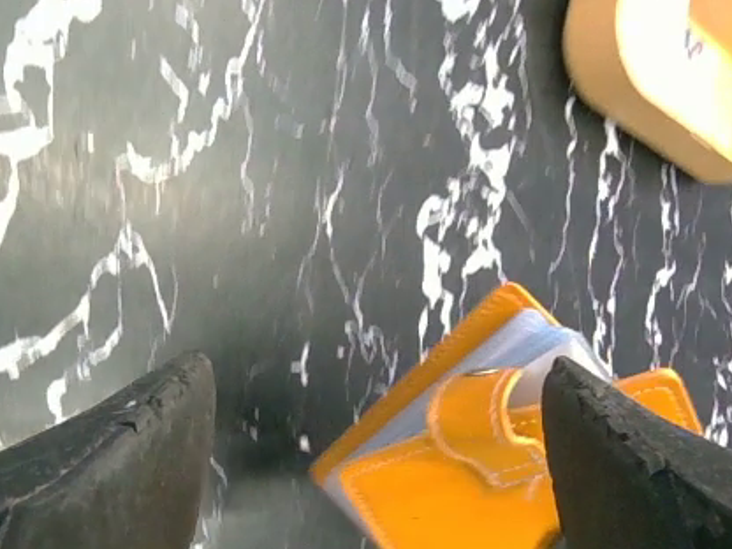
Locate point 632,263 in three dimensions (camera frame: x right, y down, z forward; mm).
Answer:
(165, -7, 466)

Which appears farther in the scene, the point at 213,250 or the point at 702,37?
the point at 702,37

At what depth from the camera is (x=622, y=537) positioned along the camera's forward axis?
0.329 ft

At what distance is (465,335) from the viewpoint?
0.235 m

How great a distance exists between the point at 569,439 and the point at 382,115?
0.251 meters

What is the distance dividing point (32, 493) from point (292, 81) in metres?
0.268

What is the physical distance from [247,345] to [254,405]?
2.5cm

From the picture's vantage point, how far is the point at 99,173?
0.281 m

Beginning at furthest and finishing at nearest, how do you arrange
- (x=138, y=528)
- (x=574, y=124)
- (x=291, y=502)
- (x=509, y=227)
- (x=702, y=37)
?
(x=702, y=37), (x=574, y=124), (x=509, y=227), (x=291, y=502), (x=138, y=528)

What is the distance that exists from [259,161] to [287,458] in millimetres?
127

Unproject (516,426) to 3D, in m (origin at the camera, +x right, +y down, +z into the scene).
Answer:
(0.042, 0.042, 0.209)

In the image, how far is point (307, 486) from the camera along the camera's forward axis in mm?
332

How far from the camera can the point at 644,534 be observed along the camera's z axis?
0.091 metres

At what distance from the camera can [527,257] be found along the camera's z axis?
0.411 meters

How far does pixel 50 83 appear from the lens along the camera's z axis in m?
0.271

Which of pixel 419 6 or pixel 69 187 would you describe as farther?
pixel 419 6

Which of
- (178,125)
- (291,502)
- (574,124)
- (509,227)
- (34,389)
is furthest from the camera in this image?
(574,124)

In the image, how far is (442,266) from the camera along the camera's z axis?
1.233 ft

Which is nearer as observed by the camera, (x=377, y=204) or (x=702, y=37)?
(x=377, y=204)

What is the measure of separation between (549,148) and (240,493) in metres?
0.247

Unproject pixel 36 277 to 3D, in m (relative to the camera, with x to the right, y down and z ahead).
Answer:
(-0.115, 0.001, 0.269)

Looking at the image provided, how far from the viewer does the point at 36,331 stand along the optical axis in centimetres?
26.9

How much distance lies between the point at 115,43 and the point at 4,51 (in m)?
0.039
